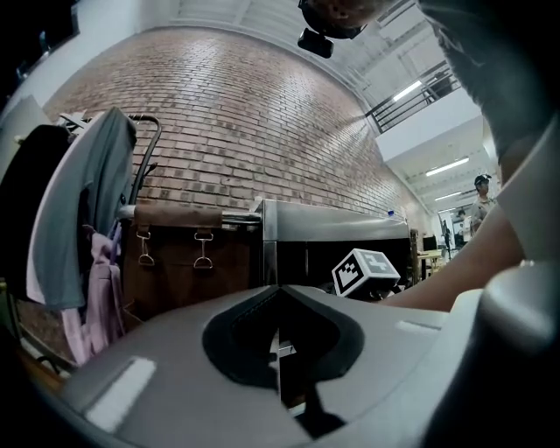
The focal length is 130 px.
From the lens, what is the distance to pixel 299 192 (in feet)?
2.919

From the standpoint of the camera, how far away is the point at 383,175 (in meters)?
1.851

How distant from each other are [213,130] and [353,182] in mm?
1350

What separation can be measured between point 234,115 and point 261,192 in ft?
2.059

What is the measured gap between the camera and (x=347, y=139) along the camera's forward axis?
146.3cm

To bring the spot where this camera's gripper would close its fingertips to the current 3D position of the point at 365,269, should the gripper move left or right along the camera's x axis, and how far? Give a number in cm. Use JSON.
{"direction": "right", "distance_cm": 11.9}

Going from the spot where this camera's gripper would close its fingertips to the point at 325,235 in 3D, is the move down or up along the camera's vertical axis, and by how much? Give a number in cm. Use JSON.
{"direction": "up", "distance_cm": 2.3}

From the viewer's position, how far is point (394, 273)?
0.163 meters

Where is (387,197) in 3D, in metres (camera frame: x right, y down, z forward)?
(1.668, -0.383, 1.709)

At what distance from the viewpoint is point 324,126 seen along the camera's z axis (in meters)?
1.264

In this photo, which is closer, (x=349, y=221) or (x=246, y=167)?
(x=349, y=221)

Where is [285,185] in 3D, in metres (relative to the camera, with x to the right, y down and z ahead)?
(0.038, -0.237, 0.848)

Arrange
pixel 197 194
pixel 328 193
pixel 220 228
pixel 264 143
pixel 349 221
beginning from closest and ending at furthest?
pixel 220 228
pixel 349 221
pixel 197 194
pixel 264 143
pixel 328 193

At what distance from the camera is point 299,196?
0.884 meters

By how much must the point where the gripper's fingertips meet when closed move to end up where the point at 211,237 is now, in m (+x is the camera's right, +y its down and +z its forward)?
(-0.119, -0.028, 0.090)

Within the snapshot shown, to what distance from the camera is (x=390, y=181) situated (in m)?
2.000

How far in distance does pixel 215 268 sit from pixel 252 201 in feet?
1.799

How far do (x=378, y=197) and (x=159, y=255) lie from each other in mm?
2077

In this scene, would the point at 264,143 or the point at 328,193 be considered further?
the point at 328,193

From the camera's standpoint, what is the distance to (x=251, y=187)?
2.417 ft

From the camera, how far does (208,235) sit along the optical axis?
0.649ft

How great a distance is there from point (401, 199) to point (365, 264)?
124.66 inches

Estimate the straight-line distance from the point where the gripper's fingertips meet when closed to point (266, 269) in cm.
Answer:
11.5

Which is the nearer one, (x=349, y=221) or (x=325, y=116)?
(x=349, y=221)

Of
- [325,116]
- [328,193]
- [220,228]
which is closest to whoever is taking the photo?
[220,228]

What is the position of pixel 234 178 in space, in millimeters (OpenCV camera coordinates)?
(-252, -247, 701)

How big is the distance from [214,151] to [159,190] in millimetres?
367
